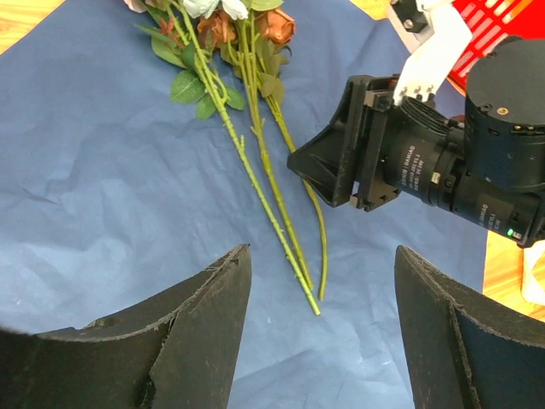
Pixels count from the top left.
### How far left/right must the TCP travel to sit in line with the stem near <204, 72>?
From here, 118 mm to the left.

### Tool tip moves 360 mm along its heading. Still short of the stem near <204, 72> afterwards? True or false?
False.

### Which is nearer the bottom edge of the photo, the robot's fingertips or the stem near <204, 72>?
The robot's fingertips are closer to the bottom edge than the stem near <204, 72>.

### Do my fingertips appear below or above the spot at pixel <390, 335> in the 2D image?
In the 2D image, the fingertips are above the spot at pixel <390, 335>.

